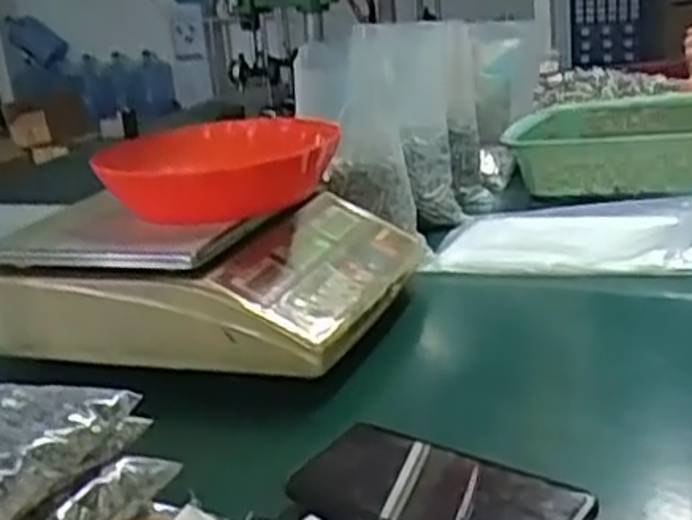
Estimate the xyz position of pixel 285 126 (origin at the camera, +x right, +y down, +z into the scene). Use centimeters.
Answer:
(-5.5, -12.2, 86.7)

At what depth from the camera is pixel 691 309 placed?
812 mm

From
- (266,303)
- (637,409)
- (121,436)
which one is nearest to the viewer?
(121,436)

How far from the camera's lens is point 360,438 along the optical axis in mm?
583

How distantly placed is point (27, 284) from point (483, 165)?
624 millimetres

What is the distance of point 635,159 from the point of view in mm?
1024

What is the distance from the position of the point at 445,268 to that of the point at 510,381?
0.776 feet

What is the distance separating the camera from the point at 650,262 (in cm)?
84.7

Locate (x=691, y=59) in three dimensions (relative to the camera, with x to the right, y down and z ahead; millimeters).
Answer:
(530, -308, 1474)

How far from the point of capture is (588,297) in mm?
831

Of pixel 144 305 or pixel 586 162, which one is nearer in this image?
pixel 144 305

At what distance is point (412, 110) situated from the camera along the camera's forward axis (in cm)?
105.5

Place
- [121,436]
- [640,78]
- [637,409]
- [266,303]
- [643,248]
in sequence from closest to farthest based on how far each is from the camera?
[121,436] → [637,409] → [266,303] → [643,248] → [640,78]

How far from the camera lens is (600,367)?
2.218 feet

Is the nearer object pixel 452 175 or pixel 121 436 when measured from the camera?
pixel 121 436

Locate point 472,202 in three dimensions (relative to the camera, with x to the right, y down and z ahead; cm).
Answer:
(15.0, -6.9, 113.3)

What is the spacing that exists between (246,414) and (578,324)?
0.278 metres

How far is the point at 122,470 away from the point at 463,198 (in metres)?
0.682

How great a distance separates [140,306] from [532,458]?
30.5 centimetres

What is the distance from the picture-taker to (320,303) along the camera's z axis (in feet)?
2.392

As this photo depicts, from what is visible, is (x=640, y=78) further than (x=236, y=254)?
Yes

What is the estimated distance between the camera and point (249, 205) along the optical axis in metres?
0.763

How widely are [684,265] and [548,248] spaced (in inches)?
5.10
